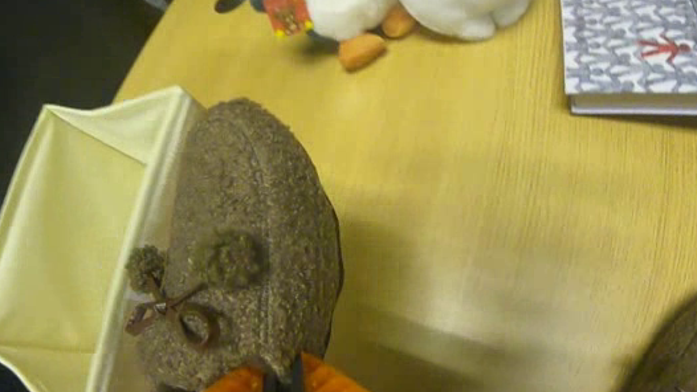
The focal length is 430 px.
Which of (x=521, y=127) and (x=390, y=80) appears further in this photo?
(x=390, y=80)

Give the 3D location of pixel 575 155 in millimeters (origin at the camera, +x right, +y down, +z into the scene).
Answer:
(190, -37, 326)

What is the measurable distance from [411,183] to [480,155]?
65mm

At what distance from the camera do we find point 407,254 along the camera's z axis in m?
0.348

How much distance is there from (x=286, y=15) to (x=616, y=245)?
0.362 meters

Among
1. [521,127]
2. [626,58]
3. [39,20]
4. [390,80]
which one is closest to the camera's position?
[626,58]

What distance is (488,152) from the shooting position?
355 mm

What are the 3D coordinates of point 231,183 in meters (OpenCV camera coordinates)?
(-0.043, -0.005, 0.154)

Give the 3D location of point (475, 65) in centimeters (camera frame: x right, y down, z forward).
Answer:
(12.4, -14.1, 38.8)

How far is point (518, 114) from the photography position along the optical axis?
35.6 cm

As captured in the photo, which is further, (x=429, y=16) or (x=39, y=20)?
(x=39, y=20)

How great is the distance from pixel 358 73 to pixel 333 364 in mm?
319

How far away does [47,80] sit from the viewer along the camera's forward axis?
739mm

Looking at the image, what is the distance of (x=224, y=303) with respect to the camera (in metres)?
0.139

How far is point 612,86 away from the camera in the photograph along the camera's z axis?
28.5 cm

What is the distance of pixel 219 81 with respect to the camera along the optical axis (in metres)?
0.503

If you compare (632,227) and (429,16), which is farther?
(429,16)

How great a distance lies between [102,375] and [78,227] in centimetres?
22.8

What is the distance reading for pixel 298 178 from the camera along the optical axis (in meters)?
0.158

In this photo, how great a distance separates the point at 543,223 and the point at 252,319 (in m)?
0.264

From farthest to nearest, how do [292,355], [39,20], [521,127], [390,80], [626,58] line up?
[39,20], [390,80], [521,127], [626,58], [292,355]

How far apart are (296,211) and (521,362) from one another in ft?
0.803

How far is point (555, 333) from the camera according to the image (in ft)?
0.940
